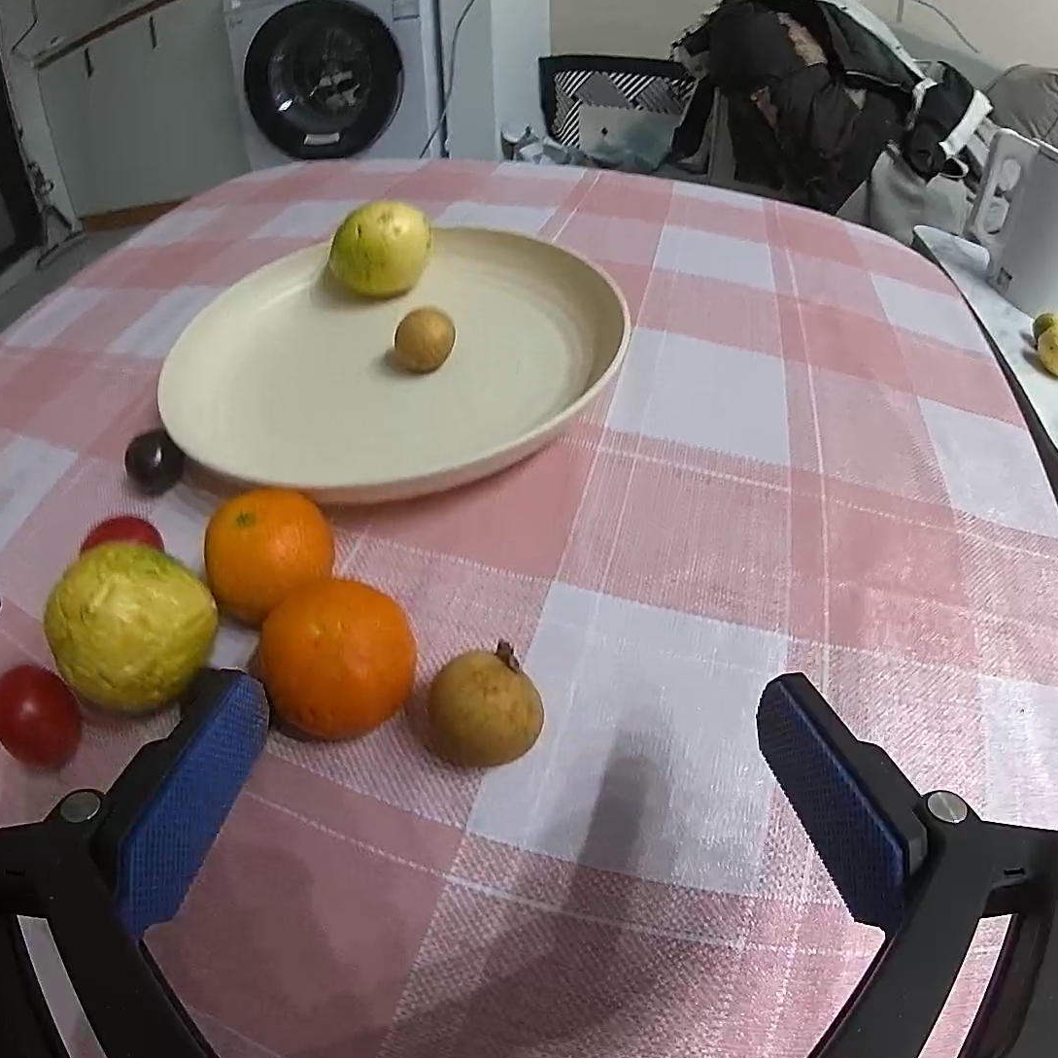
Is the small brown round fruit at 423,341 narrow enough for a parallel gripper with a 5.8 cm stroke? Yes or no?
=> Yes
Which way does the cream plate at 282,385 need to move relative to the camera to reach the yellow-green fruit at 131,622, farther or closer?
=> Closer
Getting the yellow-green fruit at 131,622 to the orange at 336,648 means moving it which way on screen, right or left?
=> Right
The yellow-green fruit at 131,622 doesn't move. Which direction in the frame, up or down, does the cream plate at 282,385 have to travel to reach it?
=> Down
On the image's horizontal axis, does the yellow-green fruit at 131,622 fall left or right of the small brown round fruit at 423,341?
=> Left
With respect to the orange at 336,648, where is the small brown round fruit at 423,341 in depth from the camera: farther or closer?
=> Farther
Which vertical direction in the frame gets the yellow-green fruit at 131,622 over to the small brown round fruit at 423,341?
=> Up
